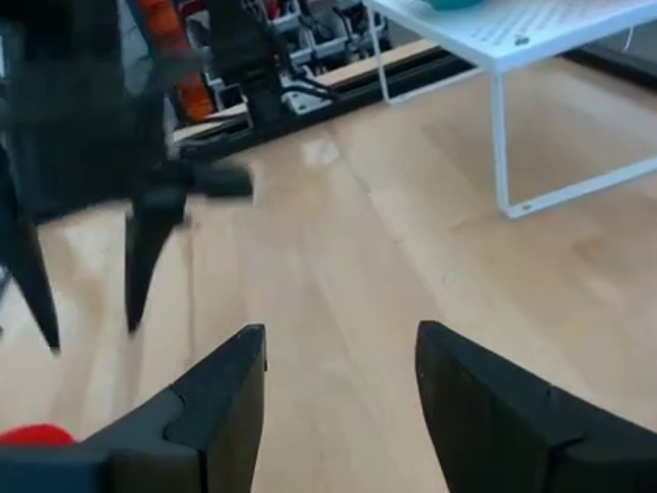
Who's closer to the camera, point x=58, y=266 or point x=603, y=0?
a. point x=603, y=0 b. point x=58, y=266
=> a
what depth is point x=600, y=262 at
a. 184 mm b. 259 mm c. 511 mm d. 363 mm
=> d
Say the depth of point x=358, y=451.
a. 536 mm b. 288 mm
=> b
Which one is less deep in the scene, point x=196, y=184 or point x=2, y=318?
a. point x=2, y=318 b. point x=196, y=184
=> b
